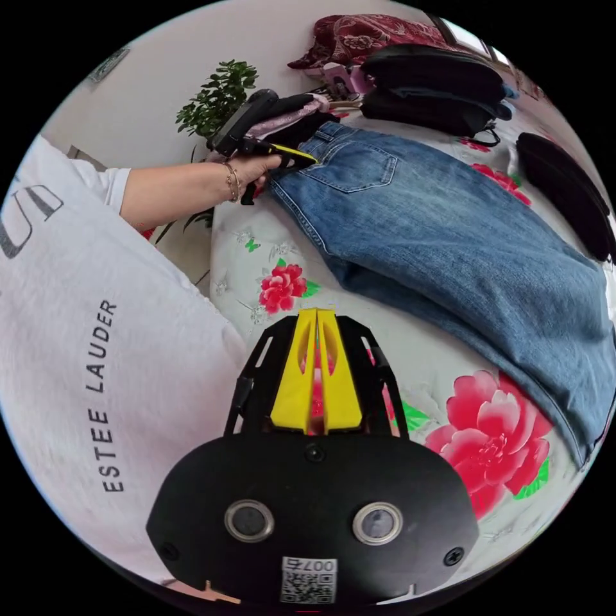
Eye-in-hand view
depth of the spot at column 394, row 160 19.2 centimeters
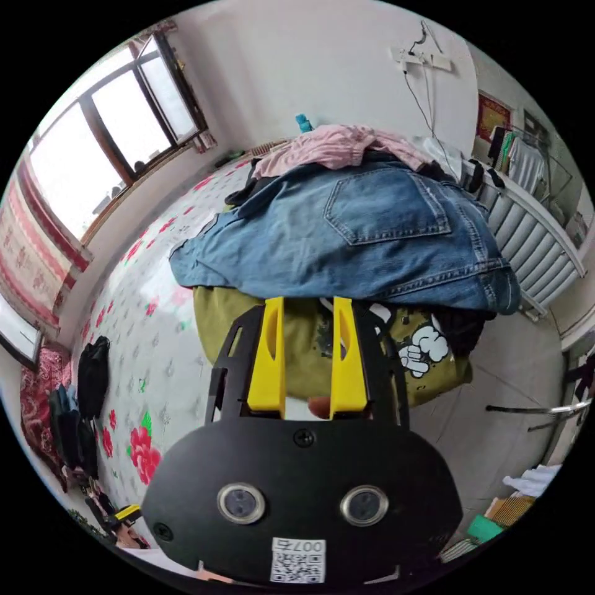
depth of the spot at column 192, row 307 42.8 centimeters
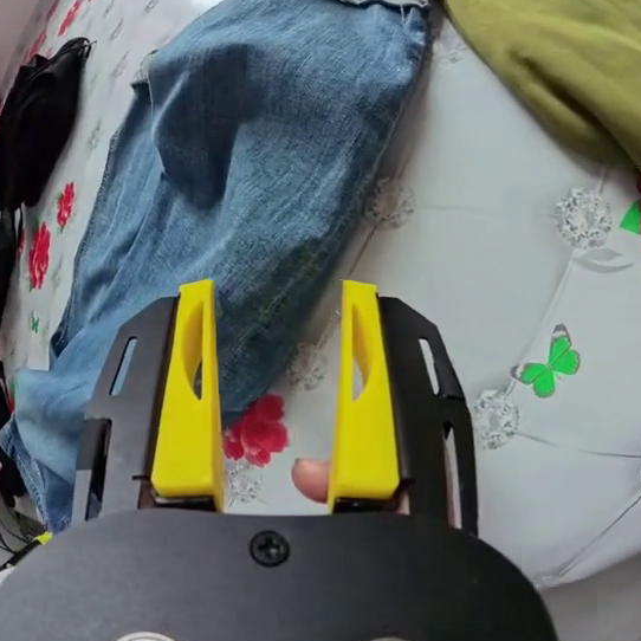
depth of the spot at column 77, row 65 39.0 centimeters
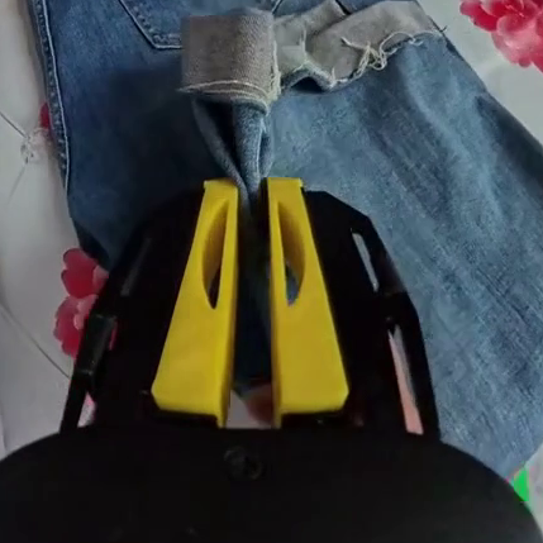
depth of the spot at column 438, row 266 18.5 centimeters
